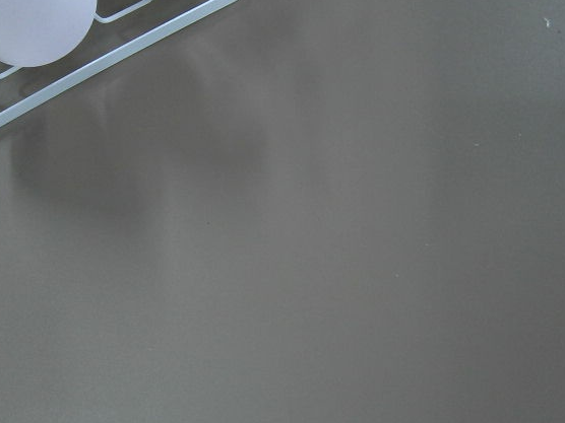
What's the camera's distance to the spot at pixel 248,34? ~35.3 centimetres
In this photo, does the spot at pixel 399,345 lie less than 50 centimetres from the point the shot was taken from? yes
Where along the depth axis is the spot at pixel 90,422, counting from the camera? ~33.5 centimetres
Let me know whether the spot at pixel 116,98 is farther from the camera than 80 centimetres. no
Find the distance between the spot at pixel 61,295 and the camera. ~34.4 centimetres
Estimate depth: the spot at pixel 177,157. ~34.8 centimetres
